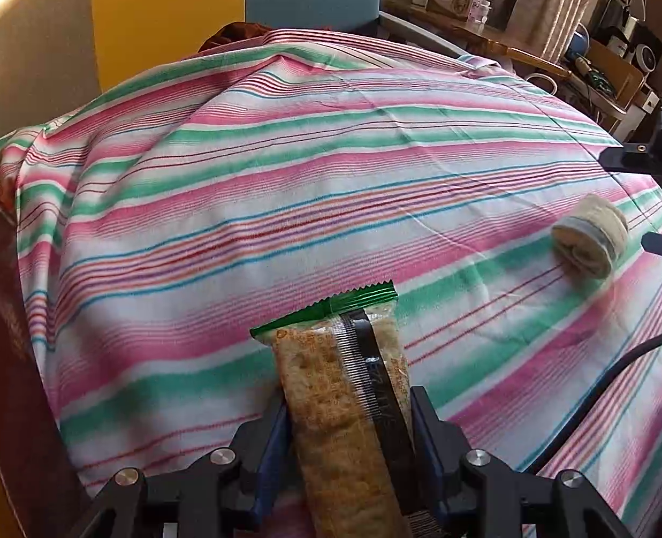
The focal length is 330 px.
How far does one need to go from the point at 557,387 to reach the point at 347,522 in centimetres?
12.9

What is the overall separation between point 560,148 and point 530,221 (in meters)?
0.21

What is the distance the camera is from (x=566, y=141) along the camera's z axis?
34.6cm

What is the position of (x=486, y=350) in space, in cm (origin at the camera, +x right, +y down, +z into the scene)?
(7.6, 3.9, 14.5)

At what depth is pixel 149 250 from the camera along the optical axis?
156mm

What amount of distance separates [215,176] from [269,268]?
0.08m

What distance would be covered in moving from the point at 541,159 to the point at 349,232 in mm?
261

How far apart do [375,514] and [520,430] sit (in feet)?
0.29

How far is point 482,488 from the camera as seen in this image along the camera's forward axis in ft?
0.18

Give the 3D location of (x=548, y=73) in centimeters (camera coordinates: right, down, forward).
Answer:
(71.0, -69.3, 78.7)

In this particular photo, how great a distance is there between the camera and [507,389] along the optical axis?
0.13 m

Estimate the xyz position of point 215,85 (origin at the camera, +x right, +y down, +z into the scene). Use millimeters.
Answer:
(-111, -178, 268)

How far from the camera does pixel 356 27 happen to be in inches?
28.33

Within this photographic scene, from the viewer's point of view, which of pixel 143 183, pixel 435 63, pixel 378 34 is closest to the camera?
pixel 143 183

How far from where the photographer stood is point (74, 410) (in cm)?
10.2

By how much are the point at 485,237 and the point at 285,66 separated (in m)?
0.26

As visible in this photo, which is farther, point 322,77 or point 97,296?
point 322,77

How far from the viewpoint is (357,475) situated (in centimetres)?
8.2

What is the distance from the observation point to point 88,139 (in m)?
0.23

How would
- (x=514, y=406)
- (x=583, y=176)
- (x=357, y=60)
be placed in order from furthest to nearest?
1. (x=357, y=60)
2. (x=583, y=176)
3. (x=514, y=406)

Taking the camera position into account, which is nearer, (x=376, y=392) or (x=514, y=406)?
(x=376, y=392)

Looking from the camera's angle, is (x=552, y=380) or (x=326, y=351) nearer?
(x=326, y=351)

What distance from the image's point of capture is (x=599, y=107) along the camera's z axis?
1057mm
